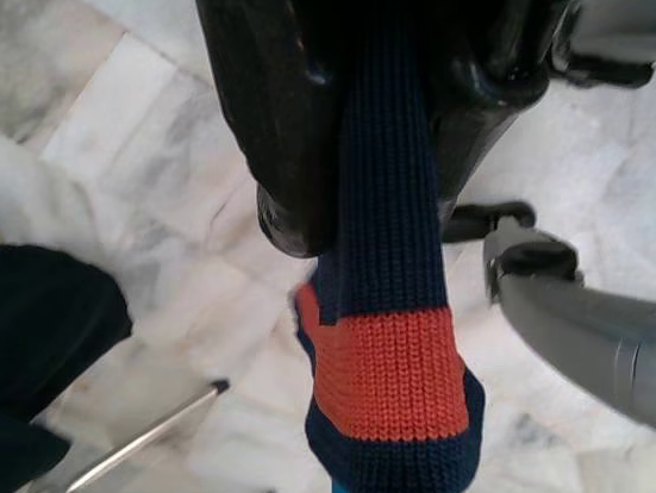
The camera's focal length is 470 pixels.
Input: closest to cam between point 572,368 and point 401,101?
A: point 401,101 B: point 572,368
Output: A: point 401,101
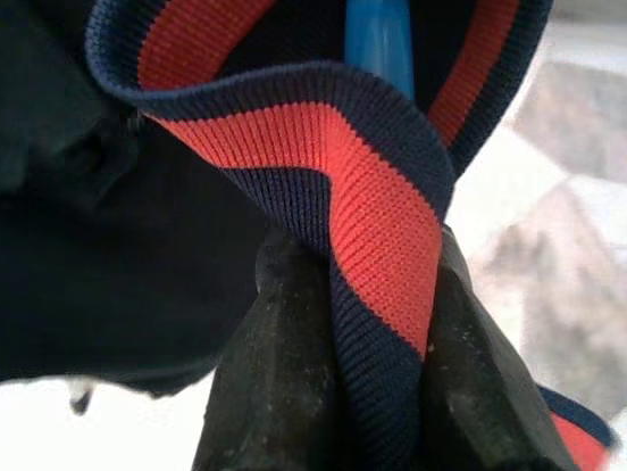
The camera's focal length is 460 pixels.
Input: closest to cam between point 479,81 and point 417,118?
A: point 417,118 B: point 479,81
Output: A: point 417,118
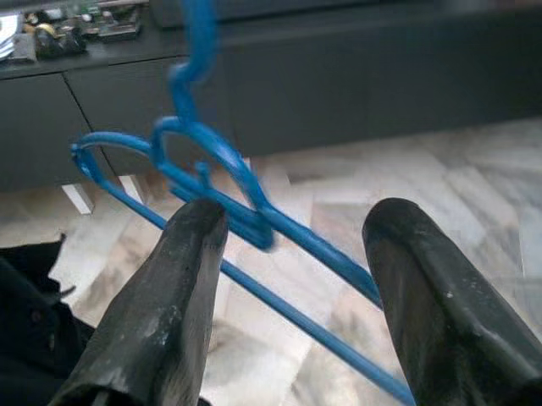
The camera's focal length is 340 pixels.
Input: closest to cam between point 84,259 and point 511,291?
A: point 511,291 B: point 84,259
Output: A: point 511,291
